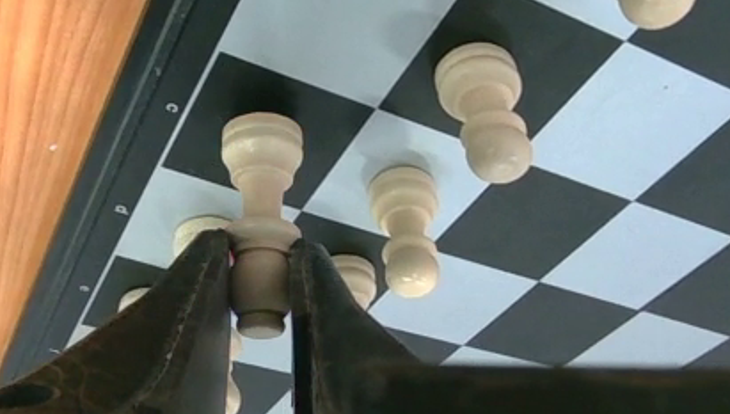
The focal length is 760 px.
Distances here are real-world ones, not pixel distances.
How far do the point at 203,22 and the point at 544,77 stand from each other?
2.72 inches

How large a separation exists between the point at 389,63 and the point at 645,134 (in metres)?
0.061

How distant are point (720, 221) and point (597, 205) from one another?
0.111 ft

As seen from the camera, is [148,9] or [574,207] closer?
[148,9]

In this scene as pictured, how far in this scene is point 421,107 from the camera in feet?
0.526

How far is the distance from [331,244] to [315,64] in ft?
0.186

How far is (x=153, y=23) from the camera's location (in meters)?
0.137

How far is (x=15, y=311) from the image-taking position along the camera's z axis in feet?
0.789

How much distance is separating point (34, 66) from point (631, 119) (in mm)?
133

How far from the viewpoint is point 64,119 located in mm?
180

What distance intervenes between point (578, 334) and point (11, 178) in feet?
0.550

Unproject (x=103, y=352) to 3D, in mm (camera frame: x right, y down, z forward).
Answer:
(-30, 16, 85)

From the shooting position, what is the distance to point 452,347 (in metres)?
0.234

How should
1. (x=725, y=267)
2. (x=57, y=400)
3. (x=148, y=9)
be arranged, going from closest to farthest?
1. (x=57, y=400)
2. (x=148, y=9)
3. (x=725, y=267)

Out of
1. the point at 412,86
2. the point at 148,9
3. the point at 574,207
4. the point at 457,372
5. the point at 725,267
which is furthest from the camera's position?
the point at 725,267

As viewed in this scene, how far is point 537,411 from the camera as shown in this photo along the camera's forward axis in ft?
0.113

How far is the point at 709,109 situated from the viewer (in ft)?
0.551

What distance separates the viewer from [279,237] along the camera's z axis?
13.8 cm

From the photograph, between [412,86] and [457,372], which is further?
[412,86]

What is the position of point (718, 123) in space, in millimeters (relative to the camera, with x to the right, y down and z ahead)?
(76, -18, 171)

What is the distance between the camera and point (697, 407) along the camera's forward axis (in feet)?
0.116

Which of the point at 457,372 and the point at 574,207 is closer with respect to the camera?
the point at 457,372

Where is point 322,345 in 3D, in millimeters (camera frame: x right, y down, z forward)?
(-5, 16, 90)
